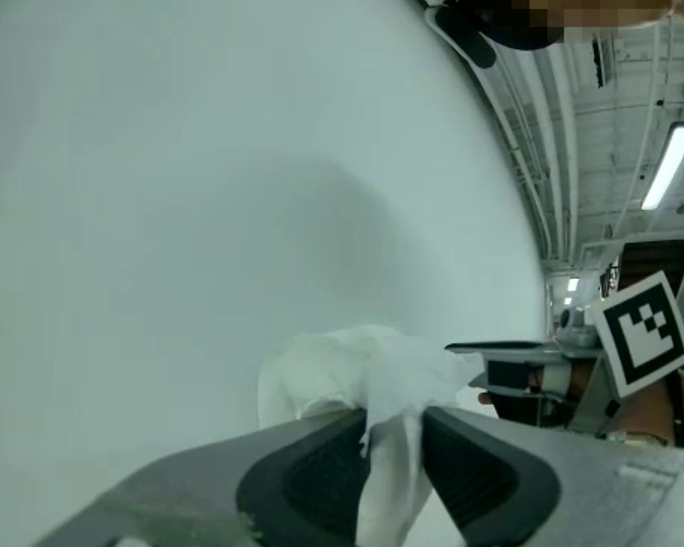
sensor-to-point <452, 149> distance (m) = 0.564
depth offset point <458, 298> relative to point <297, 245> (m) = 0.256
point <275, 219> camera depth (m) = 0.238
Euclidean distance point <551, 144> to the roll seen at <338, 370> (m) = 1.942
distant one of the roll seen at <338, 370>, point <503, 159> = point <503, 159>
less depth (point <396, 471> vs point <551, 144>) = point <396, 471>
